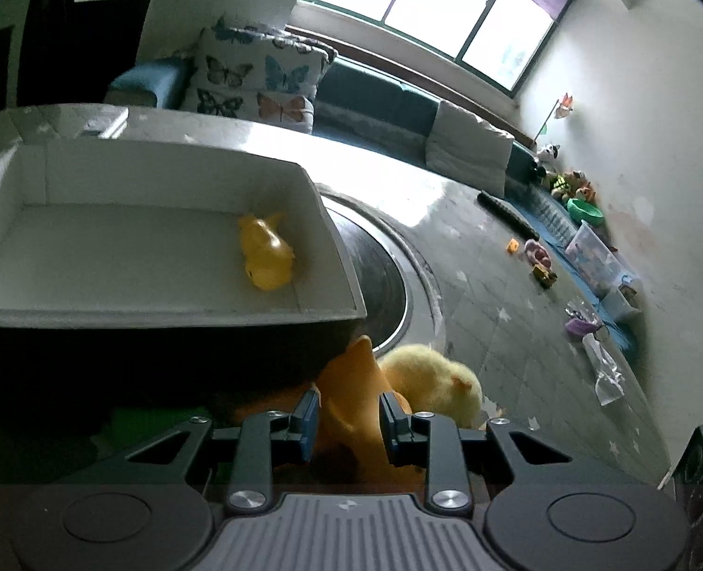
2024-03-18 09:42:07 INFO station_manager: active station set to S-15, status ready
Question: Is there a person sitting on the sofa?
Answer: No, nobody is there.

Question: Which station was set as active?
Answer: The active station was set to S-15.

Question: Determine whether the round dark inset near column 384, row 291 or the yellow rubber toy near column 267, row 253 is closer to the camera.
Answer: the yellow rubber toy

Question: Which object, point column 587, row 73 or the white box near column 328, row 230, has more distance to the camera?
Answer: point column 587, row 73

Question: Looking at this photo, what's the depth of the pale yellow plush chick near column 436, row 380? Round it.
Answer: 20 cm

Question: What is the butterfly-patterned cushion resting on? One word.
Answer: Sofa

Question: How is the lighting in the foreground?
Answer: Dim and shadowy.

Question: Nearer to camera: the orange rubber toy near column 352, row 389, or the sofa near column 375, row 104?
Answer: the orange rubber toy

